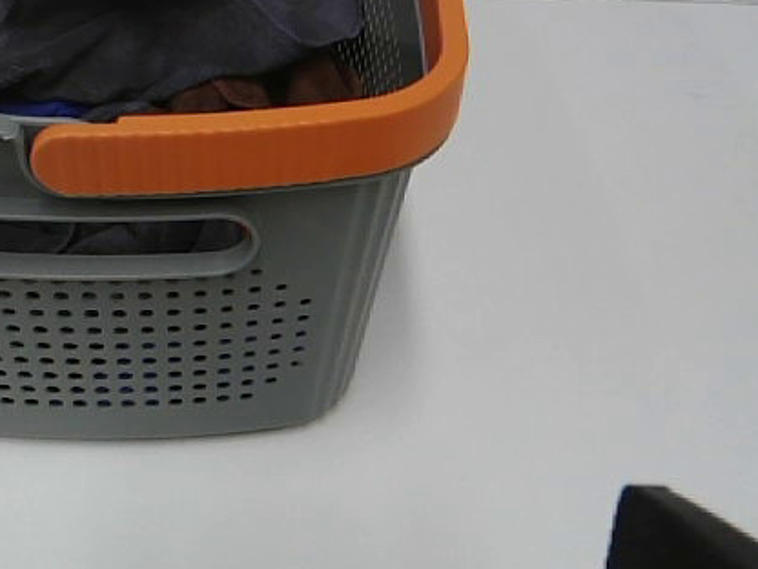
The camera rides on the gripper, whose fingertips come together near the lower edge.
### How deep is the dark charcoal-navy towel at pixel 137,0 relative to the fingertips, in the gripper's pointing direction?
35 centimeters

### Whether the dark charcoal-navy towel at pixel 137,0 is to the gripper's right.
No

